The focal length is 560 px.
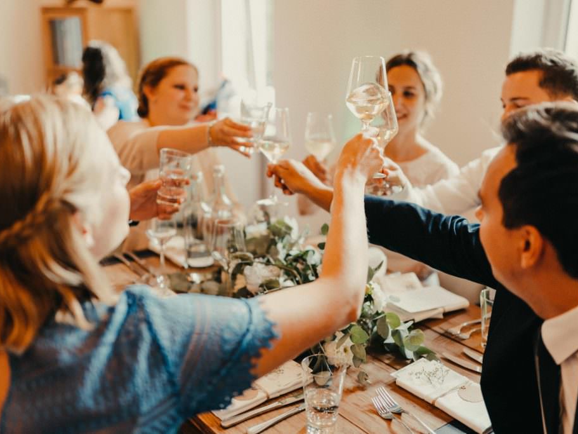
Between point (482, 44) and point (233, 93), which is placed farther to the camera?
point (233, 93)

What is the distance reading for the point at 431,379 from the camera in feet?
4.19

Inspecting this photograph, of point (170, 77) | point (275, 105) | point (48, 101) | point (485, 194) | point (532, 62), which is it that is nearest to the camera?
point (48, 101)

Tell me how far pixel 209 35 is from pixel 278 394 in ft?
12.7

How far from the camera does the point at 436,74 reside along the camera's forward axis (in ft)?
8.73

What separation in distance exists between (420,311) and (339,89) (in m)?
2.06

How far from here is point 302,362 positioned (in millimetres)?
1148

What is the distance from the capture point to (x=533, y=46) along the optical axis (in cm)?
253

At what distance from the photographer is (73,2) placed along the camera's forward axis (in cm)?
531

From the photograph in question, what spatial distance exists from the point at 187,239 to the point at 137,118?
2745 mm

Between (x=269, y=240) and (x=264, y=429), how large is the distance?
0.79 m

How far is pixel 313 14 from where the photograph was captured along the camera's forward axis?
11.0 ft

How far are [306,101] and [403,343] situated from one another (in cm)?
240

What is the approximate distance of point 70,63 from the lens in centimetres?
547

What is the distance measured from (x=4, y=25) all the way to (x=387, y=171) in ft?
17.8

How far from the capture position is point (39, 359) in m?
0.72

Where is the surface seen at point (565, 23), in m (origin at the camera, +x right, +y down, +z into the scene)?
(1.23, -0.86, 2.49)

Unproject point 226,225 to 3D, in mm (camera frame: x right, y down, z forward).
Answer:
(-208, 29, 1874)

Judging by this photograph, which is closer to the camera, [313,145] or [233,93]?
[313,145]

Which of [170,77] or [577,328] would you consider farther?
[170,77]

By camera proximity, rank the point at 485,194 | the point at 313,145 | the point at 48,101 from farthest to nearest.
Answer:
the point at 313,145, the point at 485,194, the point at 48,101

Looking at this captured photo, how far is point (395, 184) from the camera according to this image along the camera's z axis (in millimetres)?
1757

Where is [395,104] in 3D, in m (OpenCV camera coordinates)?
(0.51, -0.53, 2.67)
